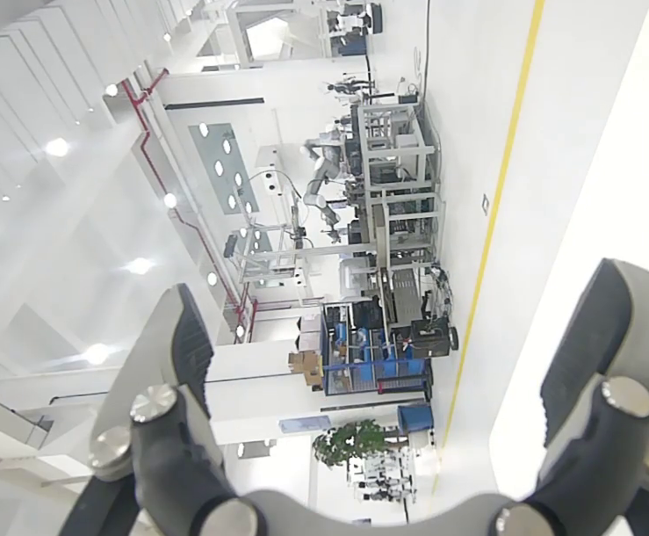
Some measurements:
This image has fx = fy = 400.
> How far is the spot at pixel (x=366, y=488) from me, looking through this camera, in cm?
approximately 970.4 centimetres
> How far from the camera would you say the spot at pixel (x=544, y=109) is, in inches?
approximately 67.0 inches
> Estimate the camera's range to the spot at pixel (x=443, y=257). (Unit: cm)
approximately 431.8 centimetres
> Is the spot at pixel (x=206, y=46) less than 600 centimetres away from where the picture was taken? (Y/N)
N
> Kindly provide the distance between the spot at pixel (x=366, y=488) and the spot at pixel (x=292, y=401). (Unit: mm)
approximately 4578 millimetres
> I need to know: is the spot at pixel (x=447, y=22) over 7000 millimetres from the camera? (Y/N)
N
